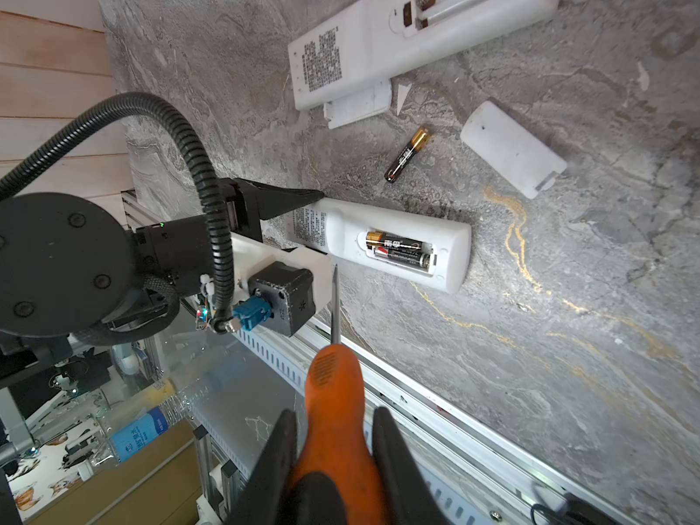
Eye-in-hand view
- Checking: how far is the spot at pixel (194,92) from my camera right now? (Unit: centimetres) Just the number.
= 35.3
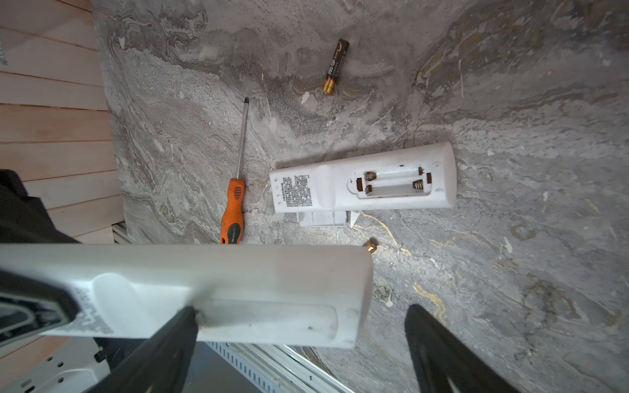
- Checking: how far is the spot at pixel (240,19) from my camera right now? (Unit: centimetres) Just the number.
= 25.6
